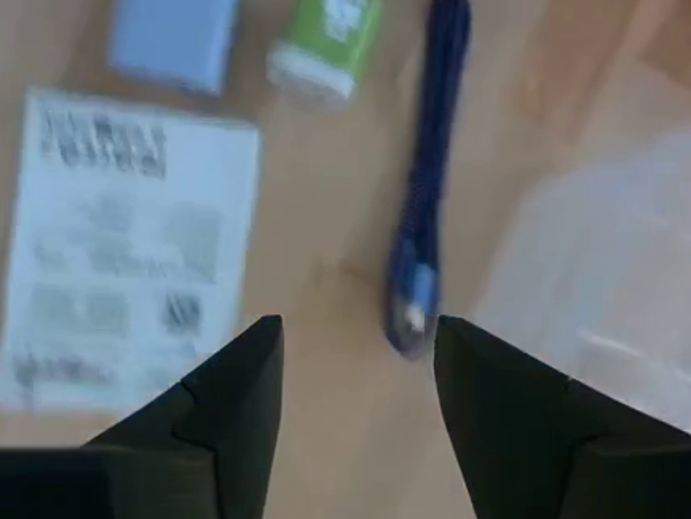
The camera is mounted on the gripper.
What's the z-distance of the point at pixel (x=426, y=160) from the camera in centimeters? 21.5 centimeters
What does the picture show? A blurry wrist-camera view of a black gripper over a light brown surface with a few scattered items on it.
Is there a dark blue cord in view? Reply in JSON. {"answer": "yes"}
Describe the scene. A blurry view looks down on a light brown surface between two black gripper fingers. A white printed sheet or card lies on the left, with a blue block-like object and a green and white item above it. A dark blue cord runs down from the top near the middle, and something translucent and whitish is on the right.
